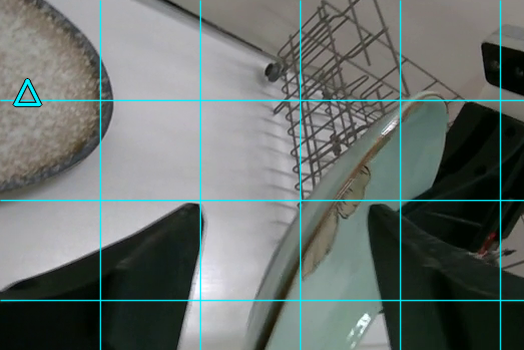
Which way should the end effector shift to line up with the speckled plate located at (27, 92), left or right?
left

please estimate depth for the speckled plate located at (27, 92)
15.5 in

